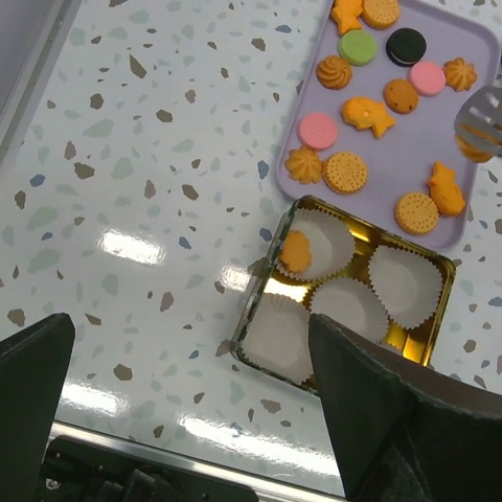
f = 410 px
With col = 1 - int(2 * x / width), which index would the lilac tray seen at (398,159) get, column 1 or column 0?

column 0

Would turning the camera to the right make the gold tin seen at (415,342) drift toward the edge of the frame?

no

